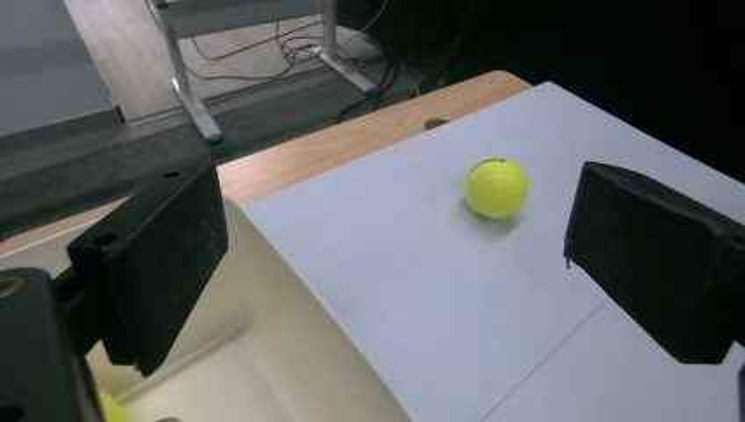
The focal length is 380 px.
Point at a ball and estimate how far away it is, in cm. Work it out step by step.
Position in the image: (496, 187)
Endpoints: (464, 188), (528, 188)
Size in pixels = 528 - 464 = 64 px
Actual size ≈ 6.4 cm
Distance from the camera = focal length · actual size / size in pixels = 380 · 6.4 / 64 = 38.0 cm
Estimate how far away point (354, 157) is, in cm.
52.0
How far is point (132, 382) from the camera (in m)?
0.27
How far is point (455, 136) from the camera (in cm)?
53.4
